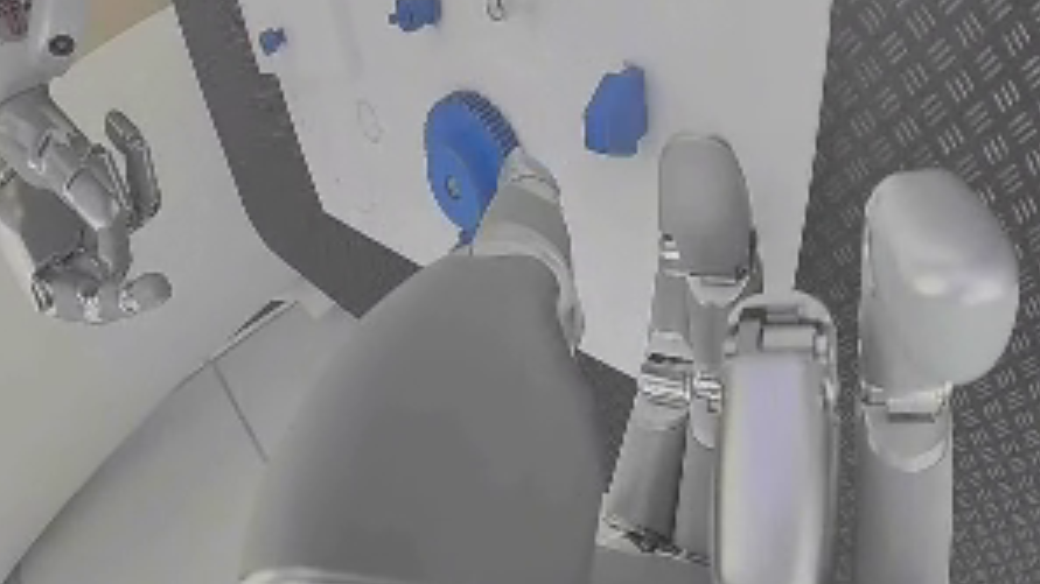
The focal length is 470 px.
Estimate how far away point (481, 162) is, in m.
0.188
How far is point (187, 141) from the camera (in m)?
1.067
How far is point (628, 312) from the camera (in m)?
0.202
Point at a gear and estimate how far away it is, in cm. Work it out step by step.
Location: (463, 152)
Endpoints: (437, 203), (487, 99)
Size in the image = √((487 − 437)² + (203 − 99)²) = 115 px
Physical size ≈ 4.7 cm
Depth = focal length × physical size ÷ size in the image = 470 × 4.7 ÷ 115 = 19.2 cm
